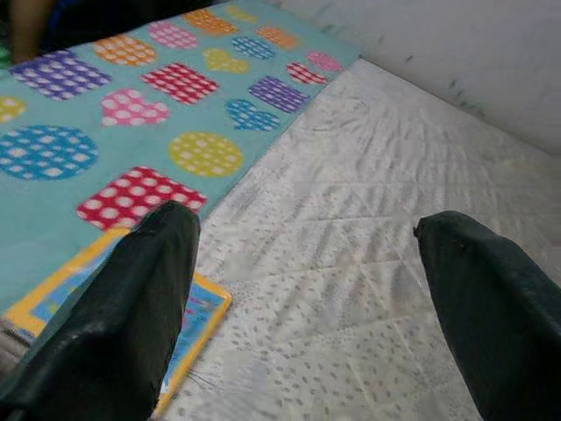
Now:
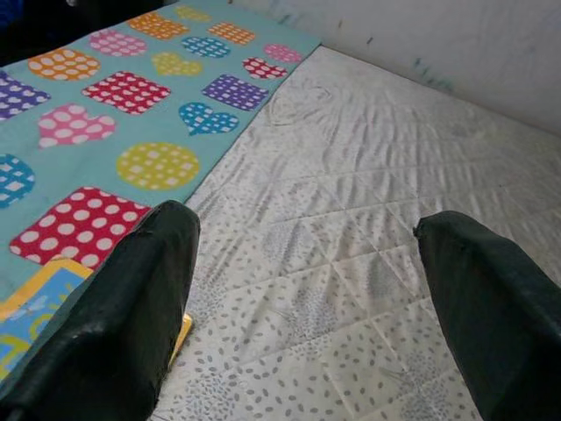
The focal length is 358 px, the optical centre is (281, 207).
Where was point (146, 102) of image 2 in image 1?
[197, 94]
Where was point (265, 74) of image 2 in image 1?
[306, 79]
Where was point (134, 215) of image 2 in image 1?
[183, 197]
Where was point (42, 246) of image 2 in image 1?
[104, 215]
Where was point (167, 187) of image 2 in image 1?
[214, 175]
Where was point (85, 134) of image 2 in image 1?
[142, 118]
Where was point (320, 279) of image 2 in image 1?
[347, 277]
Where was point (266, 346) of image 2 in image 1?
[295, 330]
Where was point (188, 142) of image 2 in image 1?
[233, 136]
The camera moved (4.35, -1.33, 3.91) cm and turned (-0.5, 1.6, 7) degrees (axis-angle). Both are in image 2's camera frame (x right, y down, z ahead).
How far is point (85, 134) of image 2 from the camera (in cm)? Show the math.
In image 1: (142, 118)
Lens distortion: small
With the camera's turn undone = (142, 118) rotated by (0.5, -1.6, -7) degrees = (120, 132)
Parallax in x = 120 − 85 = 35 px
Pixels from centre = 120 − 281 = -161 px
Depth = (focal length × move right − pixels from centre × move ahead) ÷ parallax = (358 × 4.35 − (-161) × 3.91) ÷ 35 = (1557.3 − (-629.51)) ÷ 35 = 2186.81 ÷ 35 = 62.5 cm
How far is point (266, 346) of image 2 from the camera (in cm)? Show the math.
In image 1: (295, 330)
Lens distortion: small
With the camera's turn undone = (295, 330) rotated by (0.5, -1.6, -7) degrees = (300, 324)
Parallax in x = 300 − 266 = 34 px
Pixels from centre = 300 − 281 = 19 px
Depth = (focal length × move right − pixels from centre × move ahead) ÷ parallax = (358 × 4.35 − 19 × 3.91) ÷ 34 = (1557.3 − 74.29) ÷ 34 = 1483.01 ÷ 34 = 43.6 cm
